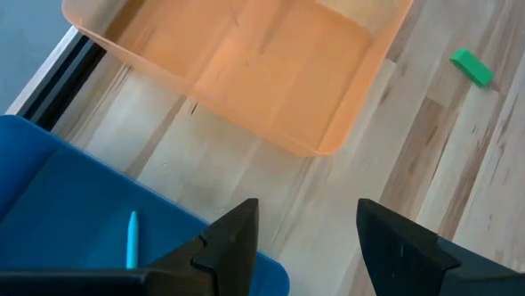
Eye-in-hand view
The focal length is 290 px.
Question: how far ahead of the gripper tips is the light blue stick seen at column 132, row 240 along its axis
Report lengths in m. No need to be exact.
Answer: Approximately 0.12 meters

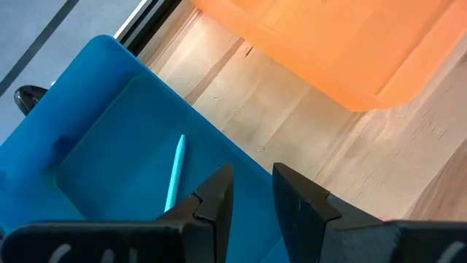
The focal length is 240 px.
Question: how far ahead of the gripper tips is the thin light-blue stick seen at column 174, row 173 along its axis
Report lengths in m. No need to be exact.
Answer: Approximately 0.12 meters

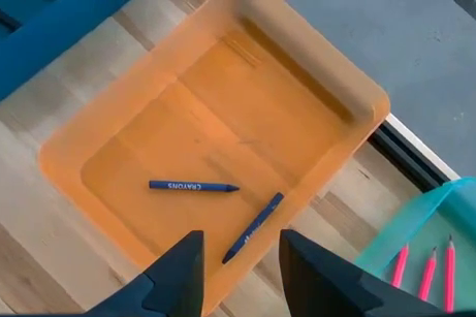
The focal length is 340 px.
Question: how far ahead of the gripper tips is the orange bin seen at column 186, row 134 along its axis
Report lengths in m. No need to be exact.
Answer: Approximately 0.24 meters

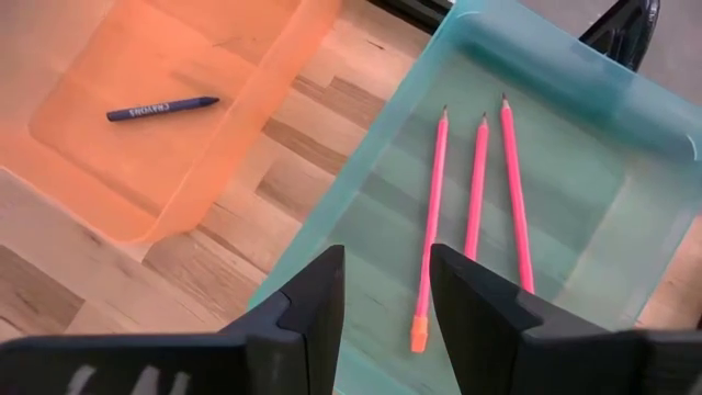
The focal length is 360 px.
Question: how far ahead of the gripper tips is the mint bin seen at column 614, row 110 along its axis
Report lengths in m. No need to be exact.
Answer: Approximately 0.16 meters

